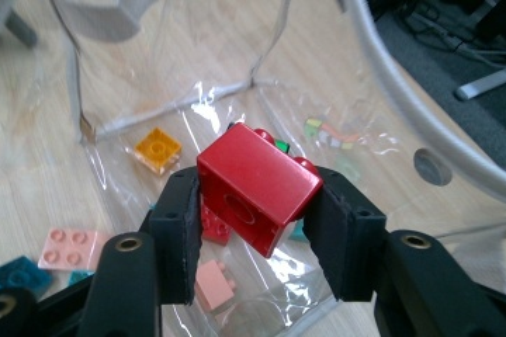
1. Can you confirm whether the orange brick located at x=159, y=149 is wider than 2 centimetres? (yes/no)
Yes.
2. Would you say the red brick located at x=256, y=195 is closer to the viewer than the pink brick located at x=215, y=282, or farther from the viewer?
closer
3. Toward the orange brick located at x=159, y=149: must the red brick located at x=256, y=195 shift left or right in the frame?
left
